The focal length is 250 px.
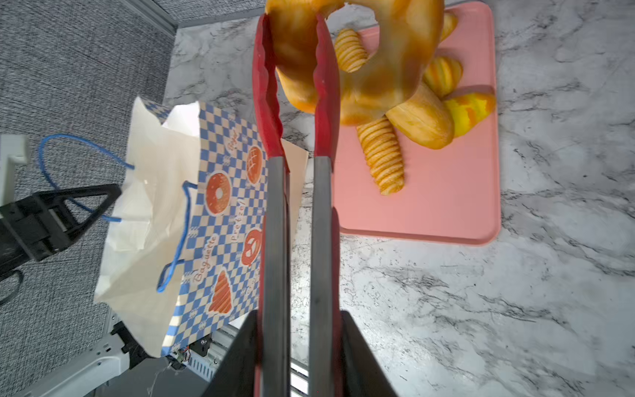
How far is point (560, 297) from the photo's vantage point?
37.7 centimetres

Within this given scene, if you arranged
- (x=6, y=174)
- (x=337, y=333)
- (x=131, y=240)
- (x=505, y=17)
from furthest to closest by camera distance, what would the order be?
(x=505, y=17) > (x=131, y=240) > (x=6, y=174) > (x=337, y=333)

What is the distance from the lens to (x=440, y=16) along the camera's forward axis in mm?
124

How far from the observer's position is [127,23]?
0.647 m

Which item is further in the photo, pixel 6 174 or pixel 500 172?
pixel 500 172

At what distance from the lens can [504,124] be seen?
0.408 metres

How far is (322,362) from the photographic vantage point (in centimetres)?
7.6

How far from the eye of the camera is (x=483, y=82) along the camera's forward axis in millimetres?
416

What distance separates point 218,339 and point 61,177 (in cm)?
55.0

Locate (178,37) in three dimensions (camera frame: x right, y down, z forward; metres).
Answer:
(-0.429, -0.463, 0.709)

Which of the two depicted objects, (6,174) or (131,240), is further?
(131,240)

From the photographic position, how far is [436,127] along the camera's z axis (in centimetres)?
37.2

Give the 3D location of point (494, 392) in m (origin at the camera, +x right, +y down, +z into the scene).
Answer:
(0.255, 0.262, 0.397)

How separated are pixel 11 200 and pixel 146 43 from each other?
66.9cm

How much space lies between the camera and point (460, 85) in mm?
428

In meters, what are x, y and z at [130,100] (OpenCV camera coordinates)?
(-0.567, -0.278, 0.694)

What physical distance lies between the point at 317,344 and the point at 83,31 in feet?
2.906

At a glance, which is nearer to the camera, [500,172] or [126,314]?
[126,314]

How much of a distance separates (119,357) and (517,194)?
0.733 meters

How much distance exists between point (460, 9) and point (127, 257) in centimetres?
65.9

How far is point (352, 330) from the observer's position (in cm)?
8.3

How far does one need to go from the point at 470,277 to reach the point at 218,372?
442 mm

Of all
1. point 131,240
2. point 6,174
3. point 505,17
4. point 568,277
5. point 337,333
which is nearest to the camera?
point 337,333
